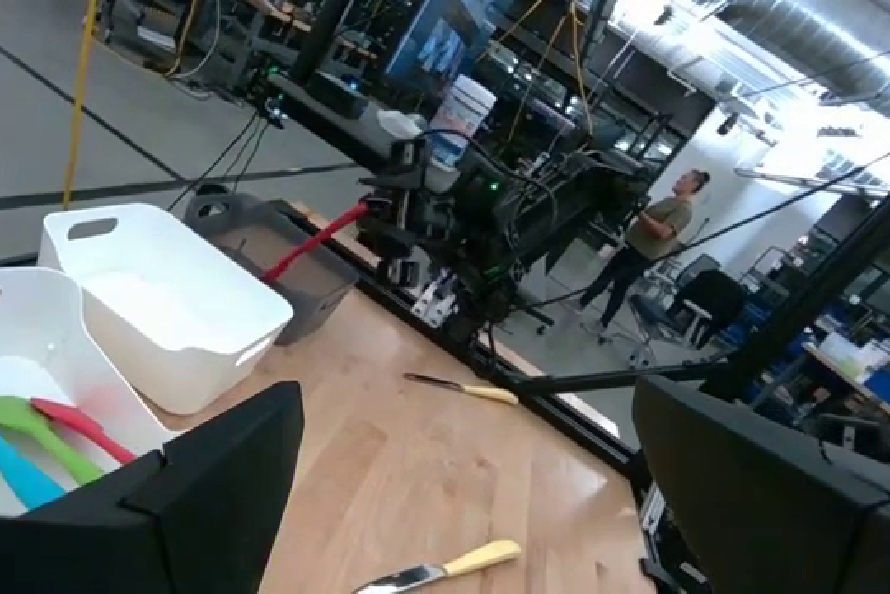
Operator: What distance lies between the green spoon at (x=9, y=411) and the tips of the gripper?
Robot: The green spoon at (x=9, y=411) sits 34.9 centimeters from the gripper's fingertips.
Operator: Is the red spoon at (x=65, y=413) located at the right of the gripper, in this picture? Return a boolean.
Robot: false
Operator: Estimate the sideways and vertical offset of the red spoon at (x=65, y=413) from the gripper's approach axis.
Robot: Aligning the claw with the red spoon at (x=65, y=413) in the gripper's frame takes 23.8 centimeters left and 12.9 centimeters down.
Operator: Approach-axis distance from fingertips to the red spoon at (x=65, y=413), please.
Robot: Depth-wise, along the approach, the red spoon at (x=65, y=413) lies in front of the fingers by 20.1 centimeters.
